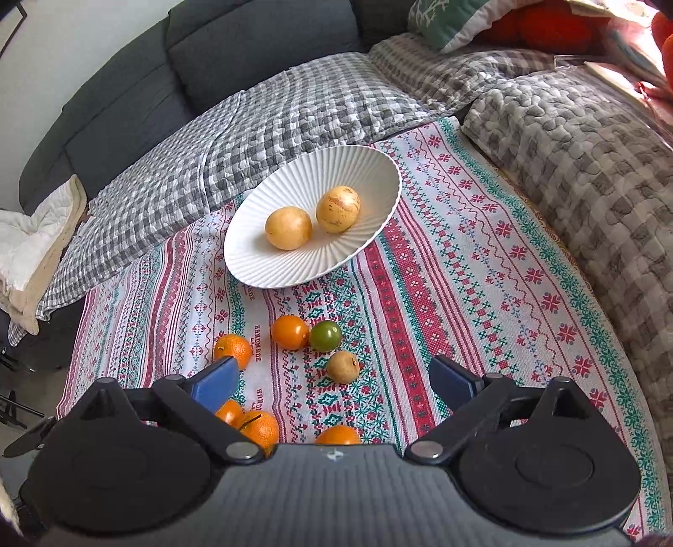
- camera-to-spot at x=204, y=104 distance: 31.2 inches
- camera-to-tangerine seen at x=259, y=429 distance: 8.7 inches
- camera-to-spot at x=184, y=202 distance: 18.3 inches
